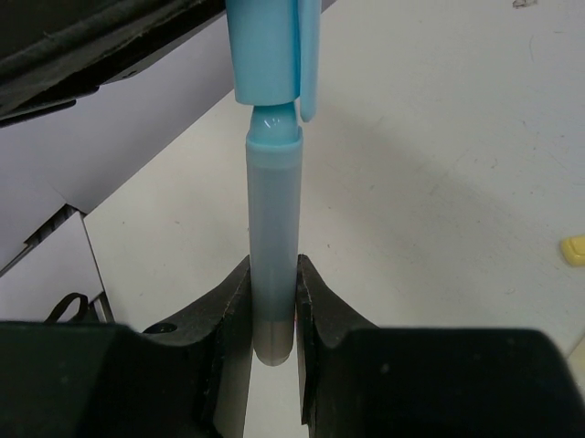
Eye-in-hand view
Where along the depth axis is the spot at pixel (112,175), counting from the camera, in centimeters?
~62 cm
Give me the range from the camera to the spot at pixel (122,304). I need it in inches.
~18 in
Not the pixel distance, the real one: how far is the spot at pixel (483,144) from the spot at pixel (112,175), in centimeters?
~57 cm
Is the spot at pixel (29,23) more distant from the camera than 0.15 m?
no
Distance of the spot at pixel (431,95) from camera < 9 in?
no
